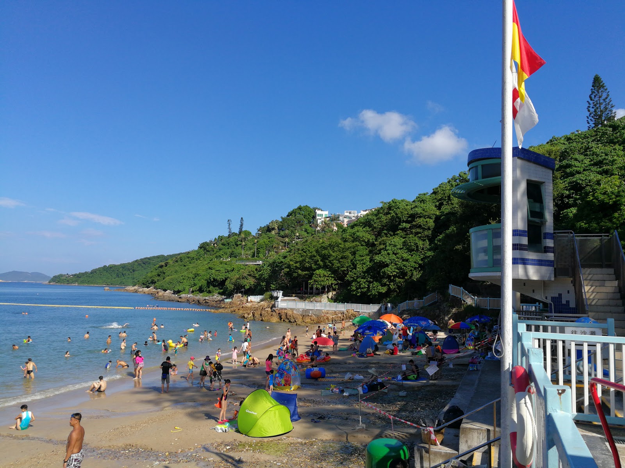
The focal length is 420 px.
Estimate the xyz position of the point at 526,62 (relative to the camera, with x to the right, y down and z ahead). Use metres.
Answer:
(3.07, -2.46, 6.06)

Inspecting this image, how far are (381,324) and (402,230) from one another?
23.6m

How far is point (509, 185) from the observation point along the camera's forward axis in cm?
559

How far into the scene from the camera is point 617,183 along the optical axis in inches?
963

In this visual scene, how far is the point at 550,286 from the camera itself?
1455cm

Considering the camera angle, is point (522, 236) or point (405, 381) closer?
point (522, 236)

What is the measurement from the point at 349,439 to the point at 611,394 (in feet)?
22.6

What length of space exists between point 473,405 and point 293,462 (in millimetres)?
4093

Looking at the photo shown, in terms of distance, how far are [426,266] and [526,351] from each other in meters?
34.2

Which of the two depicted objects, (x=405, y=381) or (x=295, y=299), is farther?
(x=295, y=299)

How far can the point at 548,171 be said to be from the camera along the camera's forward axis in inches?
572

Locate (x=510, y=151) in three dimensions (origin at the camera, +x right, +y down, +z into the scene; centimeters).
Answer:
(266, -111, 570)

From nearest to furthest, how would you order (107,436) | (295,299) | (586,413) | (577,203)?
(586,413) → (107,436) → (577,203) → (295,299)

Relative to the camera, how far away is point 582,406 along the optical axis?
5.94 m

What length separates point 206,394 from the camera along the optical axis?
17250 millimetres

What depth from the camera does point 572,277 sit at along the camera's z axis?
563 inches

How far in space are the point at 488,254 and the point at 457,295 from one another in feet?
56.5

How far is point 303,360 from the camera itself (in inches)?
892

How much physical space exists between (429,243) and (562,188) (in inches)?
563

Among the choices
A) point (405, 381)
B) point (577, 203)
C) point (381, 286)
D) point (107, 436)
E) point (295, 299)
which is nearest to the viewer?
point (107, 436)

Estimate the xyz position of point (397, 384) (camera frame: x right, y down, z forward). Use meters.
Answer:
(3.21, 5.70, 16.02)

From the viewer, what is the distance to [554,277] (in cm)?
1434

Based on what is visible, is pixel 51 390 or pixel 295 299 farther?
pixel 295 299
